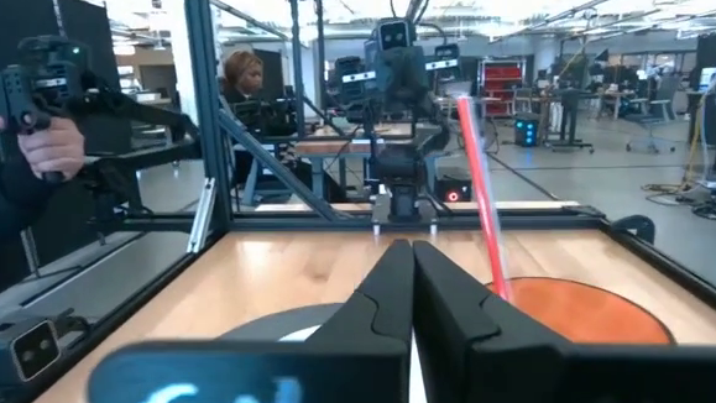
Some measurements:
The point at column 189, row 261 has a depth from the camera of 23.1 in.
Between the point at column 579, row 265 and the point at column 214, row 84, the one that lies farther from the camera is the point at column 214, row 84.
Of the point at column 207, row 74 and the point at column 646, row 62, nearest the camera position is the point at column 207, row 74.
The point at column 350, row 239 lies at roughly 25.6 in from the camera.
